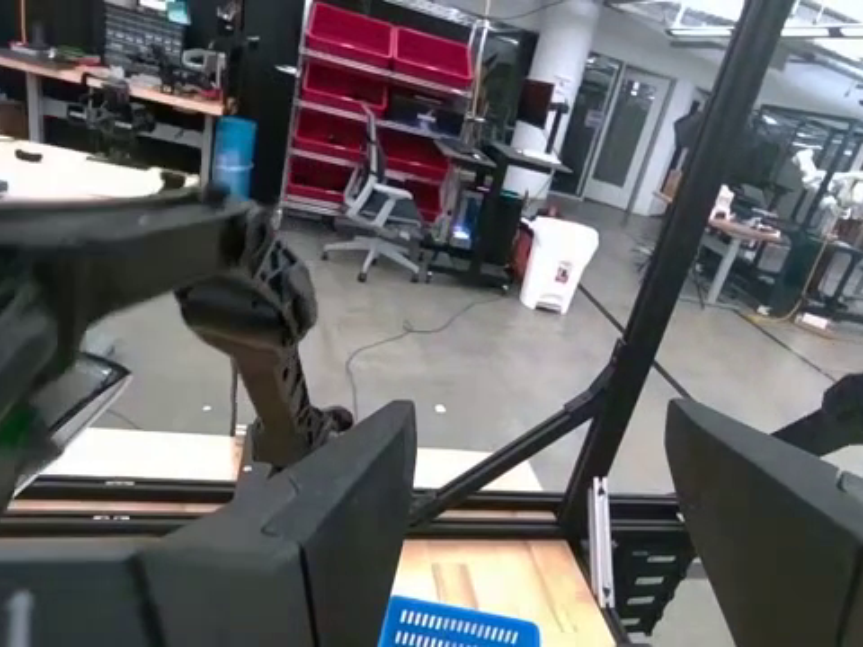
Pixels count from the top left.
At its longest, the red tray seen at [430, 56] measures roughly 1.7 ft.
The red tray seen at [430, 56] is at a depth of 12.9 ft.
